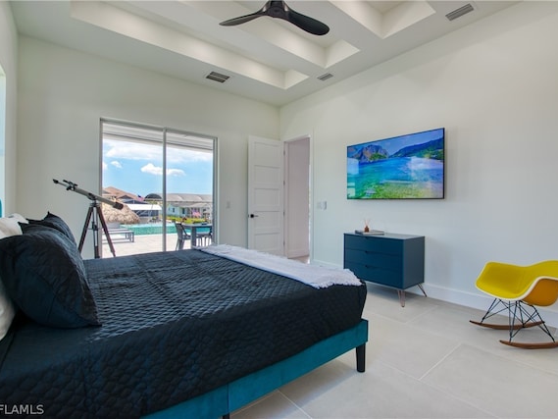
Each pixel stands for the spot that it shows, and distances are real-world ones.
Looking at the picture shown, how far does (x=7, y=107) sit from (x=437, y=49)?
4.48 meters

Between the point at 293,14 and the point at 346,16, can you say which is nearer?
the point at 293,14

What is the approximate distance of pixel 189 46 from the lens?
12.0ft

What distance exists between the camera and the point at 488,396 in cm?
159

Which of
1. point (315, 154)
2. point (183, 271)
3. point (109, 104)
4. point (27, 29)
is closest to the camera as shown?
point (183, 271)

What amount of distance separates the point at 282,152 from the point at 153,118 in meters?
2.26

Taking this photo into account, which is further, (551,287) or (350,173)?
(350,173)

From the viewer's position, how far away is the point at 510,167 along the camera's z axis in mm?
2678

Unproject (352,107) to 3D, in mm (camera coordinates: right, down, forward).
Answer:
(1072, -1481, 4158)

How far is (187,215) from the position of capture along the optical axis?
4672mm

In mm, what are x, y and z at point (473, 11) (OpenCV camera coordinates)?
(1870, -1905, 2716)

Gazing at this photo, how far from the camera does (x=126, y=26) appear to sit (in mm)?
3253

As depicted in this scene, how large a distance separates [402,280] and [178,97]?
394 cm

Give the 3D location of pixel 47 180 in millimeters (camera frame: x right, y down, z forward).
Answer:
(-2709, -346, 3481)

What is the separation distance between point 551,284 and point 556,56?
196cm

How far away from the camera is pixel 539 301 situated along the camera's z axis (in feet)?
6.83

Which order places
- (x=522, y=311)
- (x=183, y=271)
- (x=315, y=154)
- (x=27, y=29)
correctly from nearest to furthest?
1. (x=183, y=271)
2. (x=522, y=311)
3. (x=27, y=29)
4. (x=315, y=154)

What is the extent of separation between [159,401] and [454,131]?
3.44 meters

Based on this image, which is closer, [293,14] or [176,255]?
[293,14]

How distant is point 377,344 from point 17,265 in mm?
2201

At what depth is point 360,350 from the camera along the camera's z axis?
72.7 inches

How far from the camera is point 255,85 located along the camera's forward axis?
179 inches

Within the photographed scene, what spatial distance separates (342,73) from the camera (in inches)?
159
